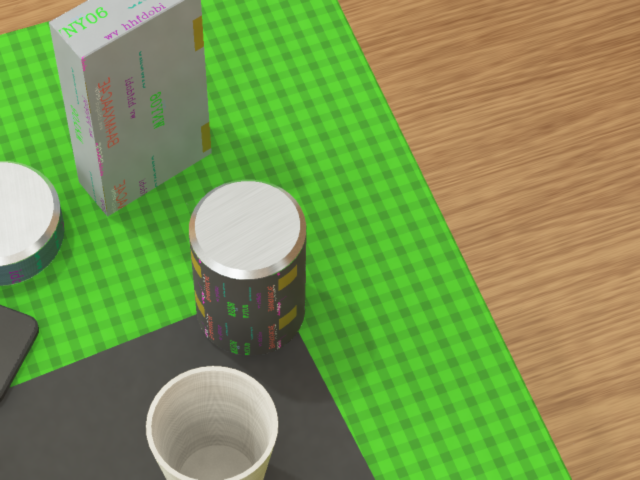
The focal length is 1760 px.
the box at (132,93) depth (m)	1.146
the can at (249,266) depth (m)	1.090
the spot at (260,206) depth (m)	1.113
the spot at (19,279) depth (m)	1.201
